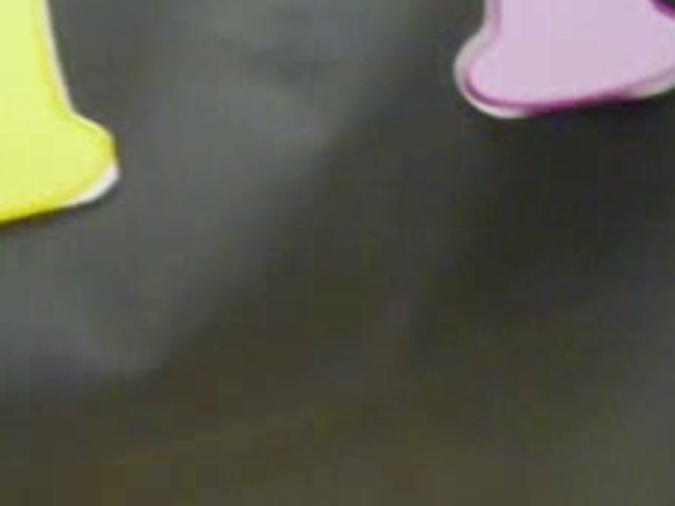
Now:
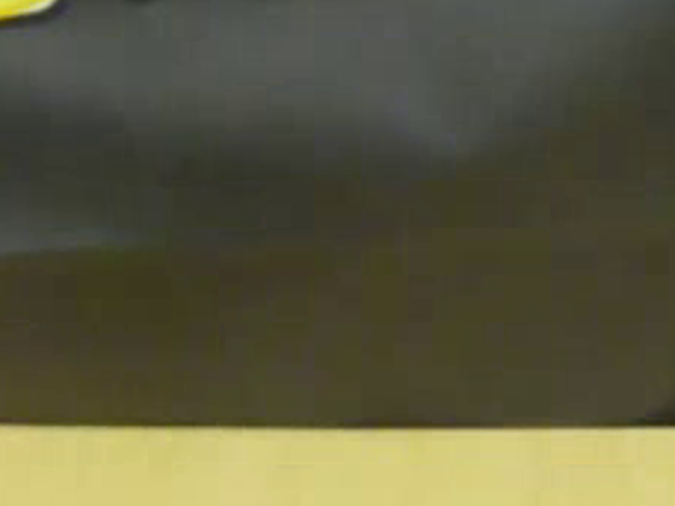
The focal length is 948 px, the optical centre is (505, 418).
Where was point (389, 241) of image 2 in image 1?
[94, 458]
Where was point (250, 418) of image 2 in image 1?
out of view
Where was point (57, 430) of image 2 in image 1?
out of view
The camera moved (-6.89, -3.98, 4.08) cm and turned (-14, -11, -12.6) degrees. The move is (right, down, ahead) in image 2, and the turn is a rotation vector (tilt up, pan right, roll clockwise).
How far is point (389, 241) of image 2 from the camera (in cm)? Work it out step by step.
Same point in image 1: (94, 458)
Lens distortion: too large to triangulate
Depth by eye ~ 56.6 cm
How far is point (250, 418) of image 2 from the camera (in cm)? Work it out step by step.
Same point in image 1: out of view, so can't triangulate
Depth by eye ~ 68.7 cm
